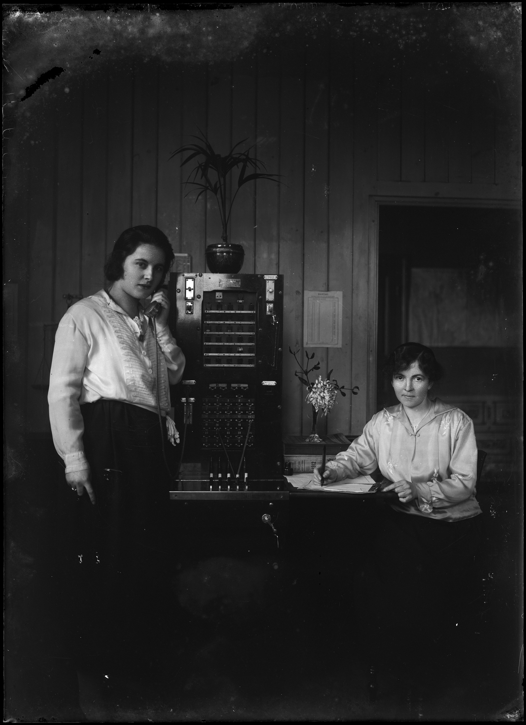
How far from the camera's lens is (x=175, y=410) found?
8.78ft

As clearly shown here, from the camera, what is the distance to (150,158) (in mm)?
2844

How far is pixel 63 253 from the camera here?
2775 millimetres

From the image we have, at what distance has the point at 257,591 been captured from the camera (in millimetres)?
2256

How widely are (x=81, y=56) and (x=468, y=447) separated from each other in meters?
2.29

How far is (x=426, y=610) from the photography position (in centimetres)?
222

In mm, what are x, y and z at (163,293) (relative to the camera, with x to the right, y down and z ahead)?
(-456, -318, 2479)

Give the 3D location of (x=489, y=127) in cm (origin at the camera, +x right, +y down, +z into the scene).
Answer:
(102, -106, 244)

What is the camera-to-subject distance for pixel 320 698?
2.11 metres

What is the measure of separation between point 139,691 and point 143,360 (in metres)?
1.31

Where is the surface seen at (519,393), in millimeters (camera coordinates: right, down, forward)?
(1101, 133, 2314)

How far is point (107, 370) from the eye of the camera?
221 centimetres

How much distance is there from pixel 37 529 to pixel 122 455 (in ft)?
1.53

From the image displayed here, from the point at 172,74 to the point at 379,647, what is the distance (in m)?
2.59

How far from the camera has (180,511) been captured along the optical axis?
2.11m

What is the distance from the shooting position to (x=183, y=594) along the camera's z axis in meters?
2.22

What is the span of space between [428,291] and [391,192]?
82.4 inches

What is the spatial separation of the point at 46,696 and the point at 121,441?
1.02m
